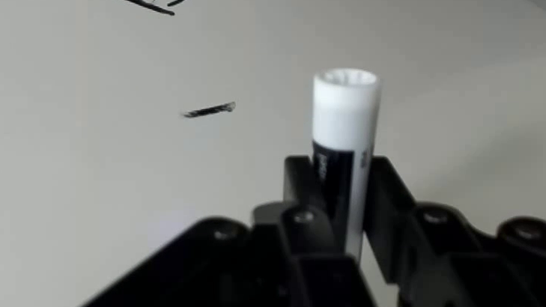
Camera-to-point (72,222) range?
Depth: 23.1 cm.

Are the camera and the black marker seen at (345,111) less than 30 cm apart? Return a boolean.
True

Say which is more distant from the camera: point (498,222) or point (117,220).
Point (498,222).

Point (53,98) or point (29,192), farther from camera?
Point (53,98), I'd say.

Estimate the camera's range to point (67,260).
Estimated at 21.9 cm.

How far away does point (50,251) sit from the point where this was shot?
It's 22.0 cm away.

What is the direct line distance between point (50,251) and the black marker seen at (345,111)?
My estimate is 14.2 cm.

